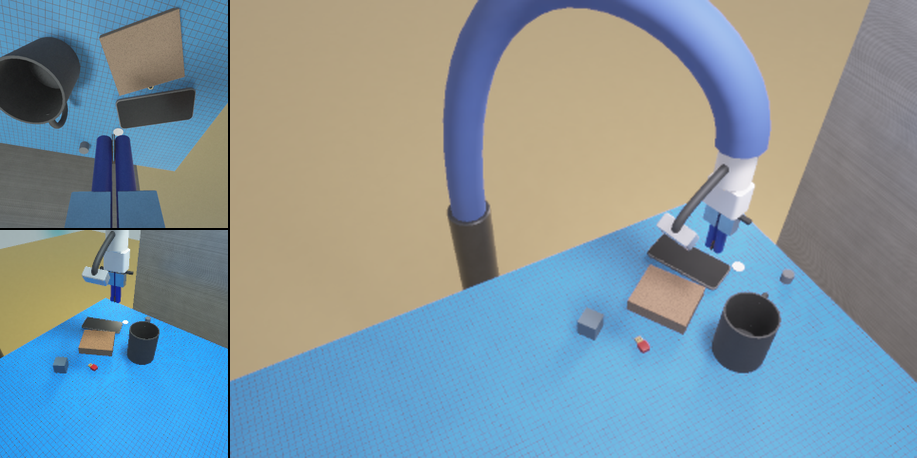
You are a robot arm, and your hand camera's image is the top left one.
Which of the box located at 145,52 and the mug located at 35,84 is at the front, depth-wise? The box
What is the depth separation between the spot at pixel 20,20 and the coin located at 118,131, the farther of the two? Approx. 12 centimetres
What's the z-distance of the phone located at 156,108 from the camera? Approx. 32 centimetres
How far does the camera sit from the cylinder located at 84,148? Approx. 36 centimetres
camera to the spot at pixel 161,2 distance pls Approx. 22 centimetres
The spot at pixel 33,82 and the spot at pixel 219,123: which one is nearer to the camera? The spot at pixel 33,82
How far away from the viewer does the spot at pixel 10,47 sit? Approx. 26 centimetres
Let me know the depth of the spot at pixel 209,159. Approx. 179 centimetres
